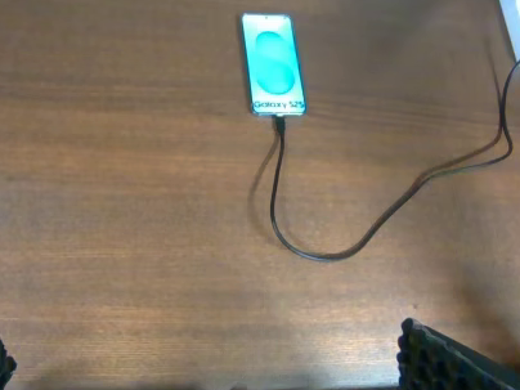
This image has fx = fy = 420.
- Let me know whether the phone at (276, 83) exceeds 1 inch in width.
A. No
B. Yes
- B. Yes
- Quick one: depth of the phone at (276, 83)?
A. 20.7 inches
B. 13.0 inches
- A. 20.7 inches
